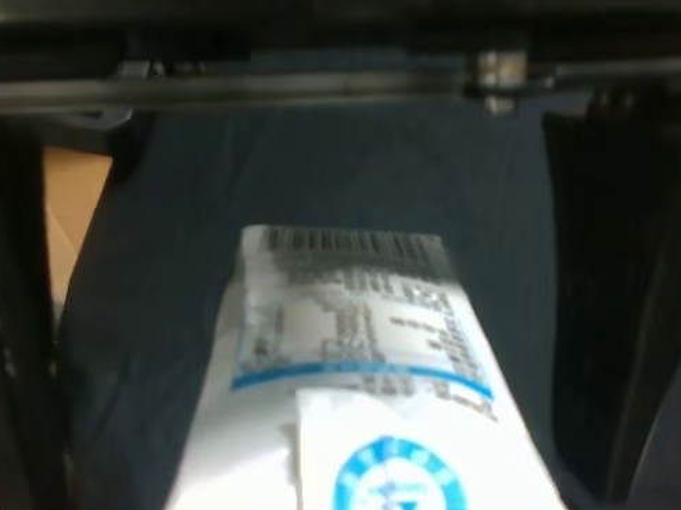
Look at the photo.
So how far away from us is point (x=479, y=142) in this picture?
47.6 centimeters.

What's the spatial distance between point (x=409, y=117) and point (x=451, y=237)?
7.6 centimeters.

Between point (x=305, y=205) and point (x=189, y=329), how far is it?
9.1 centimeters.

Work out how far point (x=176, y=157) is from the camera's viewpoint.
46.4 centimeters.

